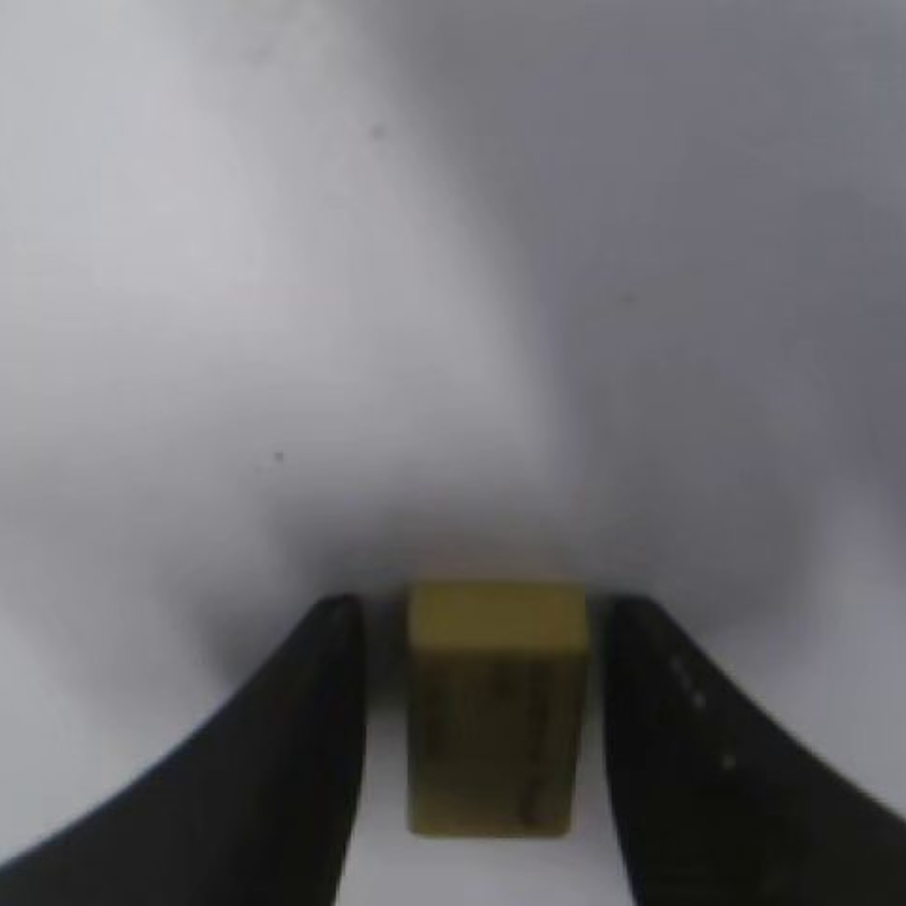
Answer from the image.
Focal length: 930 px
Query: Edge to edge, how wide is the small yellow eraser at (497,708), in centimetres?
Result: I'd put it at 2.1 cm.
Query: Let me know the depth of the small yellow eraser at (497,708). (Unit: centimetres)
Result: Estimated at 11.2 cm.
